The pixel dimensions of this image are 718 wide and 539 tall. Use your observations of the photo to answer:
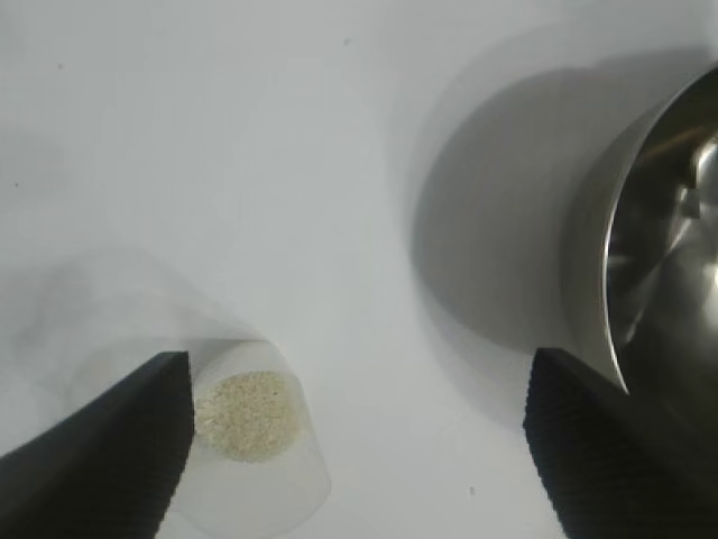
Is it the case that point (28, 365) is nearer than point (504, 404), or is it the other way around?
point (28, 365)

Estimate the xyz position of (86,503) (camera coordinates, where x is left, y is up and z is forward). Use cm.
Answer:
(3.8, -3.4, 7.9)

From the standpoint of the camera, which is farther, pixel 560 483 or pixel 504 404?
pixel 504 404

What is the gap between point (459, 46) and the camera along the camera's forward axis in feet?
1.089

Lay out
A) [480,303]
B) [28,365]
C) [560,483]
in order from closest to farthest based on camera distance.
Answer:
[560,483]
[28,365]
[480,303]

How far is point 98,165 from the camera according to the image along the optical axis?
293 mm

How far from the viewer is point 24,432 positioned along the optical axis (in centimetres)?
29.1

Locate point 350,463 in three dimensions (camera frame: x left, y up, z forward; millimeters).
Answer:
(9, -119, 332)

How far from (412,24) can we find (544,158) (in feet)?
0.362

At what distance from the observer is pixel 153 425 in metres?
0.102

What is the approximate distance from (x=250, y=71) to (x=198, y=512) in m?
0.236

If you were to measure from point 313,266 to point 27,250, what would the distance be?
0.142m

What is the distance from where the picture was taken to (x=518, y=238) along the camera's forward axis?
1.139 feet

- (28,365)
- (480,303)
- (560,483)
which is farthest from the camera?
(480,303)

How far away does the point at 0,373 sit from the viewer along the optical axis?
28.8 centimetres

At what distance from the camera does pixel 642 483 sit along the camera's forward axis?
79 mm

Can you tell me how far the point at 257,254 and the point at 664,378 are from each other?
0.257m

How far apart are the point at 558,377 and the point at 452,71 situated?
0.849 ft

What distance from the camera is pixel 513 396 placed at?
354 mm

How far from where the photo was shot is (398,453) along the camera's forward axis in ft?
1.111

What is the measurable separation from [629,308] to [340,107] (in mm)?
211

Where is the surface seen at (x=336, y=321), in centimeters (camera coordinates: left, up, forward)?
(1.7, -3.8, 32.5)
